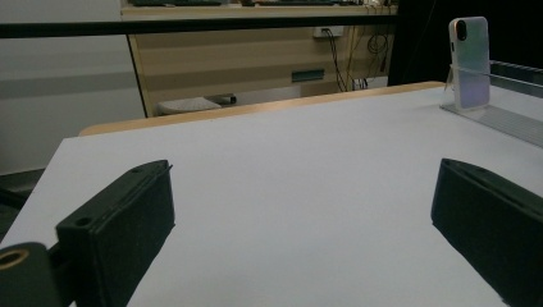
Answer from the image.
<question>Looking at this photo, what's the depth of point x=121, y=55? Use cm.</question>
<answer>~122.8 cm</answer>
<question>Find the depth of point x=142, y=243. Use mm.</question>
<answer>~75 mm</answer>
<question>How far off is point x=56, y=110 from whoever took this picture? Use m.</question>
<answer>~1.232 m</answer>
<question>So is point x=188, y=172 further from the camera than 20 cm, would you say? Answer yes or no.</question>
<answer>Yes</answer>
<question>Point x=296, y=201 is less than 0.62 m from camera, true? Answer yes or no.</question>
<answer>Yes</answer>
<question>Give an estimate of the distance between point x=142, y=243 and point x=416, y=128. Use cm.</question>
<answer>~41.6 cm</answer>
